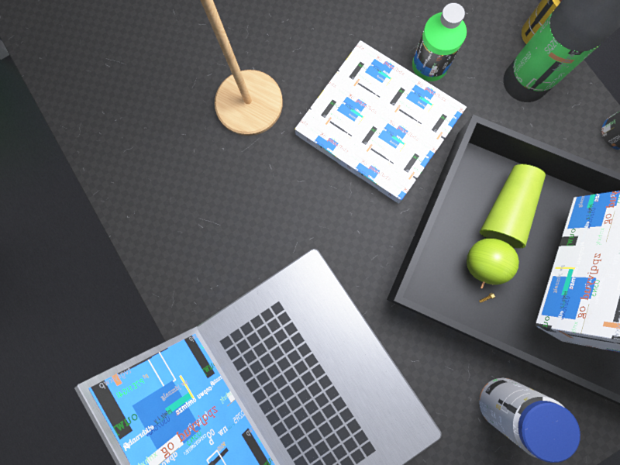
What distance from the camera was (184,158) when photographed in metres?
0.71

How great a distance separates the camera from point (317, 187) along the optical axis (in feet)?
2.29

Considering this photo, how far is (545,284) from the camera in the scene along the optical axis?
658 millimetres

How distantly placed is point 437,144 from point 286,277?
32.0 cm

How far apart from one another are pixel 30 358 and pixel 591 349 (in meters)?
1.66

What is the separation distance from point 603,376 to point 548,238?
0.22 meters

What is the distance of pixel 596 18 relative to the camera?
505 mm

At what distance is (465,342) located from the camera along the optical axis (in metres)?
0.65

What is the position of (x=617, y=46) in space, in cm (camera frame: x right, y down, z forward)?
(112.9, -68.2, 155.1)

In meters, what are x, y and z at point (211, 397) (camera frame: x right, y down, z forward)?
(-0.140, 0.236, 0.604)

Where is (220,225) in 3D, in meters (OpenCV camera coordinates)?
(-0.147, -0.011, 0.695)

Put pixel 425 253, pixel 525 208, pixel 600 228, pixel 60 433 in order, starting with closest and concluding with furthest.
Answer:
pixel 600 228 < pixel 525 208 < pixel 425 253 < pixel 60 433

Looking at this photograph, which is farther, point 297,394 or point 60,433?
point 60,433

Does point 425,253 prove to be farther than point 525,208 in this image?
Yes

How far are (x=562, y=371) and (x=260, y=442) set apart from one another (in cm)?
43.5

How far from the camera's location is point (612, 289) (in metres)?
0.51

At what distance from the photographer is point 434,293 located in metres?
0.66

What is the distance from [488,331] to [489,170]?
0.843 feet

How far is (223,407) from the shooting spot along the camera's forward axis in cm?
60.9

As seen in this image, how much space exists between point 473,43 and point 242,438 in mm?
732

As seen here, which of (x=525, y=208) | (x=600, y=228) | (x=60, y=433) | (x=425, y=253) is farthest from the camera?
(x=60, y=433)

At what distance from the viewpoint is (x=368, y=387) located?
0.64 meters
